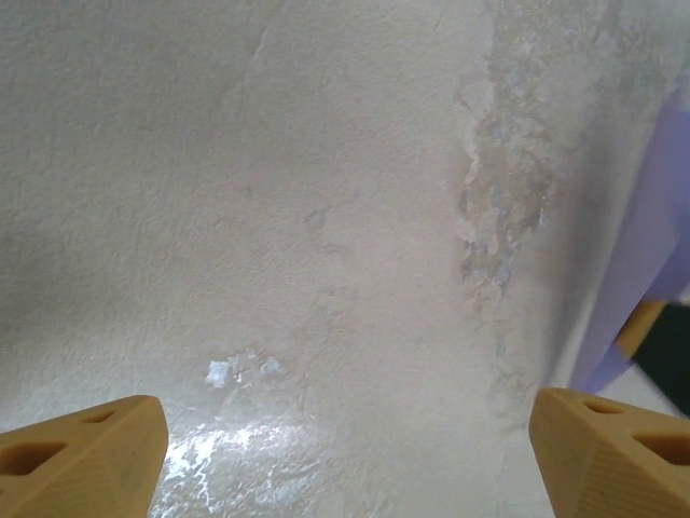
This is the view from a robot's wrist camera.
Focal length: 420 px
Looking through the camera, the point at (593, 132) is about 26.4 cm away.
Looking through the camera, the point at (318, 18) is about 14.2 cm away.
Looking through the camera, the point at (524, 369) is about 25.7 cm away.
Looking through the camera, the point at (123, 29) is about 11.0 cm away.
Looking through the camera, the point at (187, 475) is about 13.9 cm away.
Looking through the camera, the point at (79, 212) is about 11.0 cm away.
